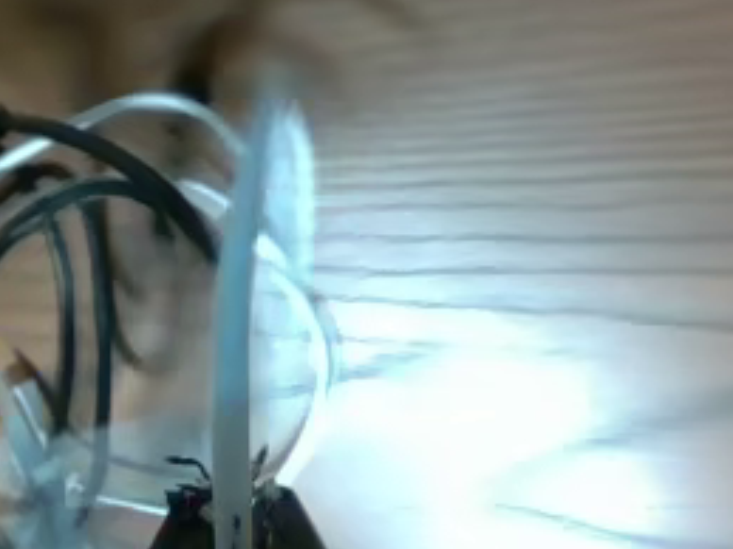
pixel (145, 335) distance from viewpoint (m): 0.26
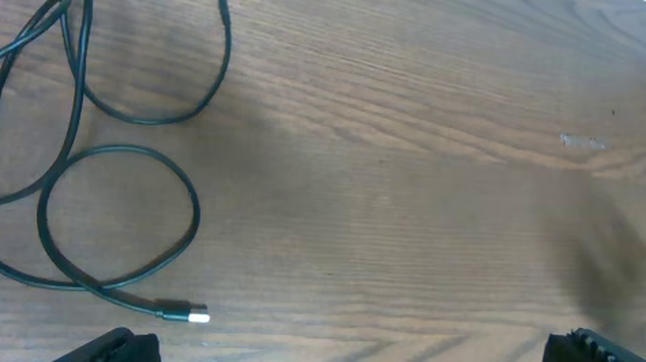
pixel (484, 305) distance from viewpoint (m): 0.41
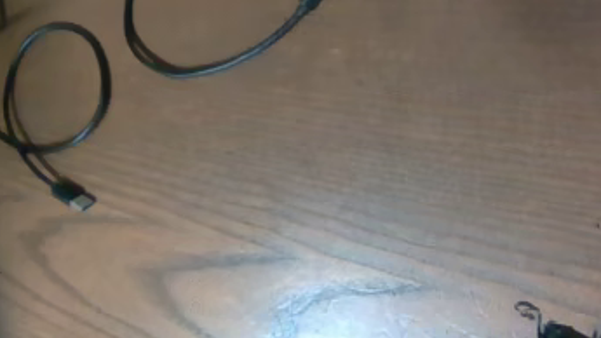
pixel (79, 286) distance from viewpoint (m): 0.40
